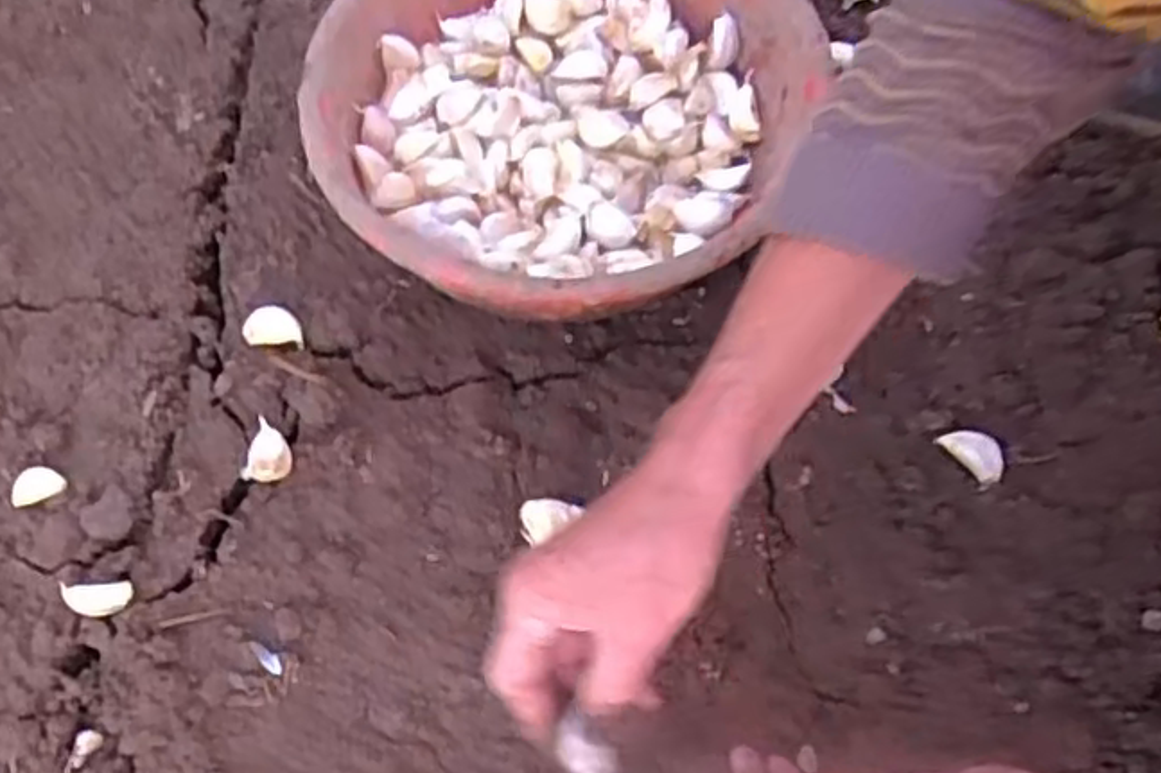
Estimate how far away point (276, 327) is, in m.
0.604
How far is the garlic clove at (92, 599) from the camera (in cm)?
53.8
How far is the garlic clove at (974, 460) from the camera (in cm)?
56.9
